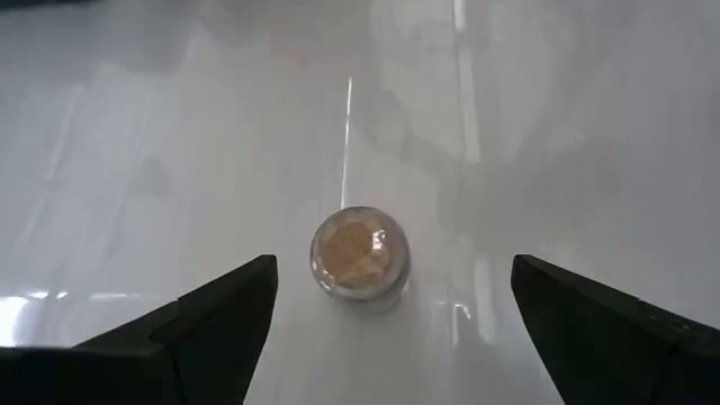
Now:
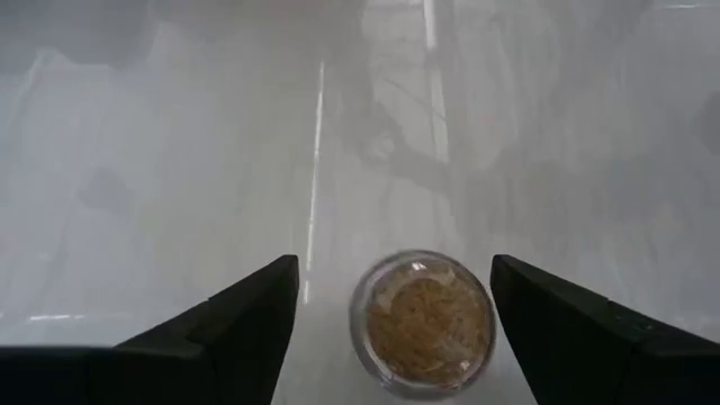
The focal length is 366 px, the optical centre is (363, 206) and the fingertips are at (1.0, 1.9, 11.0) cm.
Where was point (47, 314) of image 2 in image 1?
[104, 293]
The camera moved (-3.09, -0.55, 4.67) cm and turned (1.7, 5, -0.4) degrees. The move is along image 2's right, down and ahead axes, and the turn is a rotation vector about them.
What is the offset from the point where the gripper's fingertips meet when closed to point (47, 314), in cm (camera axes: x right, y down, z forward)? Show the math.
Same point in image 1: (104, 293)
Lens distortion: small
Without the rotation = (104, 293) rotated by (-1.7, -5, 0.4) degrees = (50, 309)
Shift in y = 309 − 314 = -5 px, too small to triangulate
Depth by eye ≈ 14.7 cm
Right of the camera ≈ -12.9 cm
Down from the camera ≈ 4.4 cm
Offset = (right, down, depth) − fingertips = (-12.9, 4.4, 14.7) − (1.0, 1.9, 11.0) = (-13.9, 2.5, 3.7) cm
Between the fingers? no
